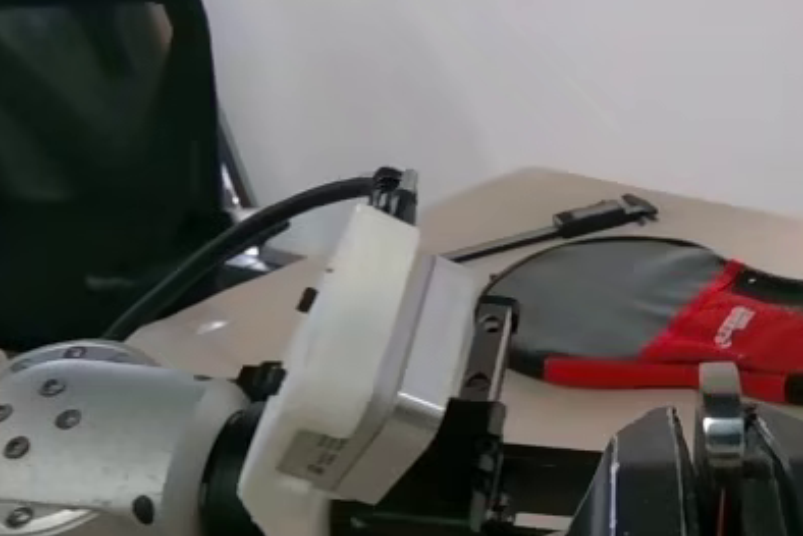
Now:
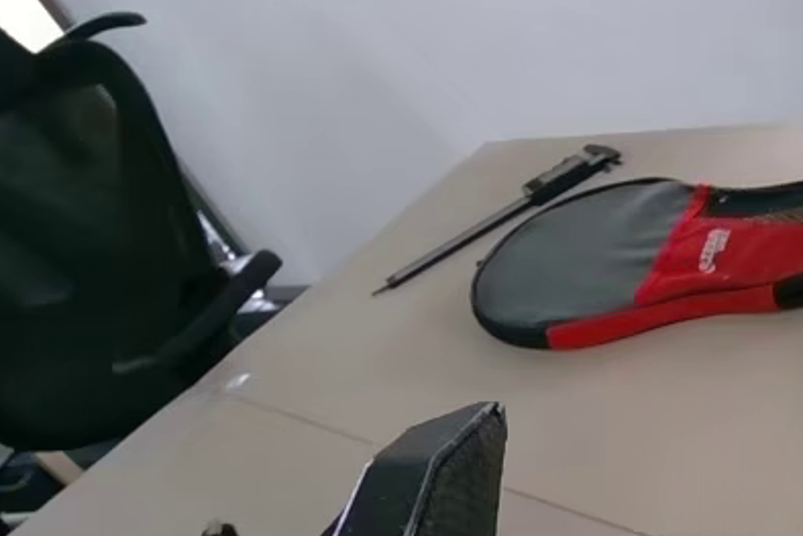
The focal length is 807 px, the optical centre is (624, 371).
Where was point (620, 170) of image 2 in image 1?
[654, 225]
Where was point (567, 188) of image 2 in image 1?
[598, 229]
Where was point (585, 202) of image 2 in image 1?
[613, 247]
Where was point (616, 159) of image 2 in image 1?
[652, 215]
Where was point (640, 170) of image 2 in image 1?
[675, 231]
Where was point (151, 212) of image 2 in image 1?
[175, 140]
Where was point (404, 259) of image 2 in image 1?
hidden
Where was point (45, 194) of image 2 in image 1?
[74, 93]
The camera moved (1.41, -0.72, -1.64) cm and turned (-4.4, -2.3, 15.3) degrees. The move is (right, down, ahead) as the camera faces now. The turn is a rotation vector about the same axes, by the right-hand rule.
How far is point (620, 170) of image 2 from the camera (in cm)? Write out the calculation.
Same point in image 1: (654, 225)
Lens distortion: small
Without the rotation = (654, 225) rotated by (4.4, 2.3, -15.3) degrees = (638, 153)
Disparity in x = 638 - 620 = 18 px
Pixels from centre = 638 - 624 = 14 px
Depth = (focal length · move right - pixels from centre · move ahead) / disparity = (807 · 1.41 - 14 · (-1.64)) / 18 = (1137.87 - (-22.96)) / 18 = 1160.83 / 18 = 64.5 cm
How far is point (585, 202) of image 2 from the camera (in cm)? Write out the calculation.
Same point in image 1: (613, 247)
Lens distortion: small
Without the rotation = (613, 247) rotated by (4.4, 2.3, -15.3) degrees = (604, 187)
Disparity in x = 604 - 585 = 19 px
Pixels from centre = 604 - 624 = -20 px
Depth = (focal length · move right - pixels from centre · move ahead) / disparity = (807 · 1.41 - (-20) · (-1.64)) / 19 = (1137.87 - 32.8) / 19 = 1105.07 / 19 = 58.2 cm
